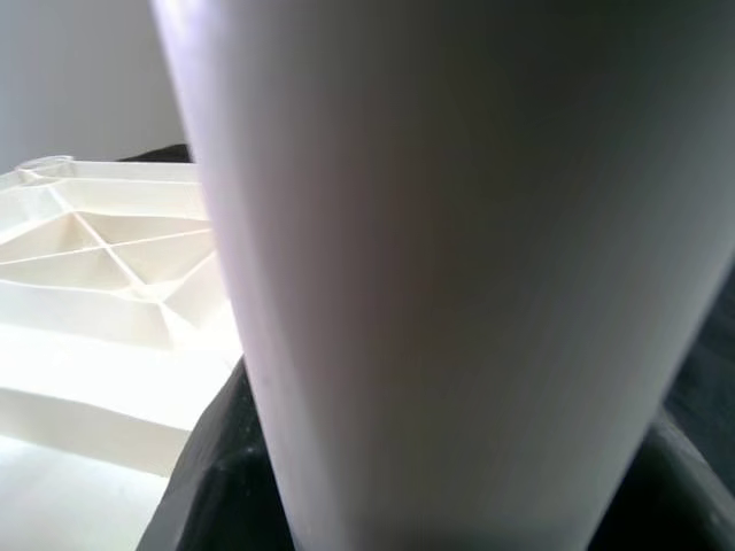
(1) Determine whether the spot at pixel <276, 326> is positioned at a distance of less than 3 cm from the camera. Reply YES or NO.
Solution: NO
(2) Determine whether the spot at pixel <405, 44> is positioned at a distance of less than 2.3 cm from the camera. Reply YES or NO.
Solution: NO
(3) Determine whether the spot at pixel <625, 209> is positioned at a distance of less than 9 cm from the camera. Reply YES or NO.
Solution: YES
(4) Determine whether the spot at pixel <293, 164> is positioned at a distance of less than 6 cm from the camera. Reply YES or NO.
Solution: YES
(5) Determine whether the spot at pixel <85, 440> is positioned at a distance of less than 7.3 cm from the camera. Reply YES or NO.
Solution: NO
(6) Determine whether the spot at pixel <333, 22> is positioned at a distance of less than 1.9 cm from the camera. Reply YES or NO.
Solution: NO
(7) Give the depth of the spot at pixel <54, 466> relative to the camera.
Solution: approximately 17.2 cm
